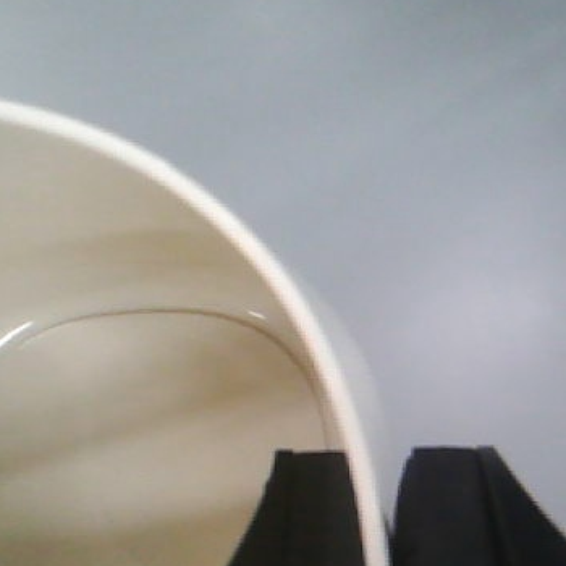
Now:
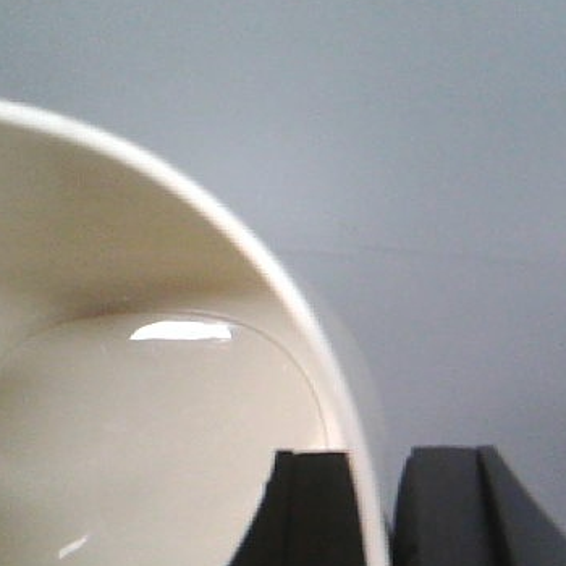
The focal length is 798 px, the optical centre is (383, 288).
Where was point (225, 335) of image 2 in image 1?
moved
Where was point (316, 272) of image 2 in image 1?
[308, 263]
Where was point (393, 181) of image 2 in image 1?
[383, 173]
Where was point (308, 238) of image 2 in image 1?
[299, 230]
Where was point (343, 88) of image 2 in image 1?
[331, 81]
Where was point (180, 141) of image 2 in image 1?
[170, 137]
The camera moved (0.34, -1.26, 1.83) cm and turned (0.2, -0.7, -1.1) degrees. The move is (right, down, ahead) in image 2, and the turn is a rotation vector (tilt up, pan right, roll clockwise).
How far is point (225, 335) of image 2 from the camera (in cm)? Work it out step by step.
In image 1: it moved, so can't triangulate
Depth by eye ~ 17.7 cm
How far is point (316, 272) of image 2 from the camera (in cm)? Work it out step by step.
In image 1: (308, 263)
Lens distortion: small
Without the rotation = (308, 263) rotated by (-0.2, 0.7, 1.1) degrees = (318, 264)
Shift in y = 264 - 272 = -8 px, too small to triangulate
Depth by eye ~ 122.0 cm
